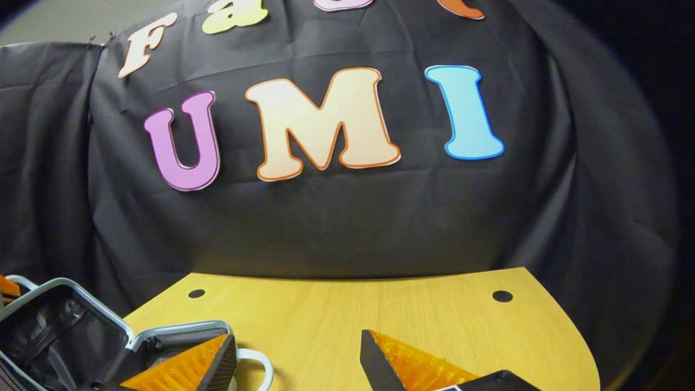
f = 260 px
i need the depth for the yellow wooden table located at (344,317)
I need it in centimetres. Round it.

53 centimeters

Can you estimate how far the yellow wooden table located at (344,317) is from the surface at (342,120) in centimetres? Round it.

55 centimeters

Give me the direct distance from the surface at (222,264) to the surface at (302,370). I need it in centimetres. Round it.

51 centimeters

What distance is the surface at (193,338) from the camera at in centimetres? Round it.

37 centimeters

